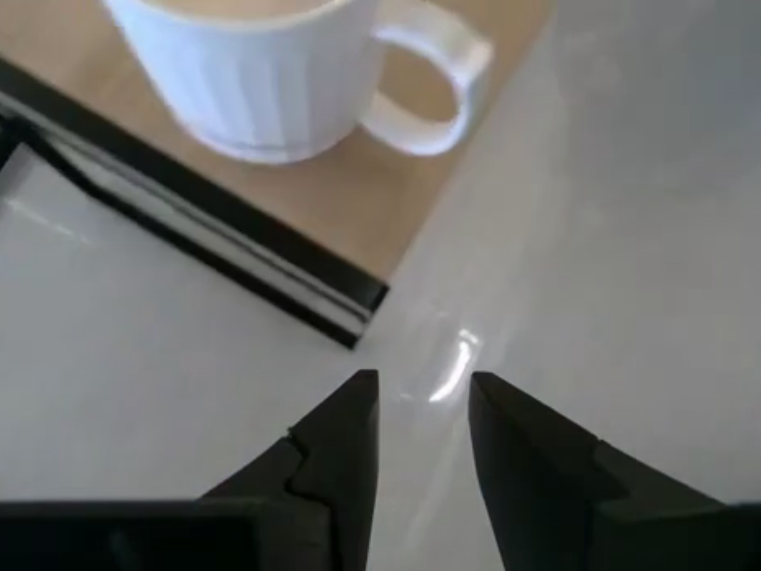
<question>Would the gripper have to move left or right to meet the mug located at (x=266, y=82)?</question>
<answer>Left.</answer>
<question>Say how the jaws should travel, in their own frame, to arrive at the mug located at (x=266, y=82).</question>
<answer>4.1 centimetres left, then 6.2 centimetres up, then 6.1 centimetres forward.</answer>
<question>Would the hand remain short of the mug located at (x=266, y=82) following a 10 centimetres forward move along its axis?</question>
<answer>No.</answer>
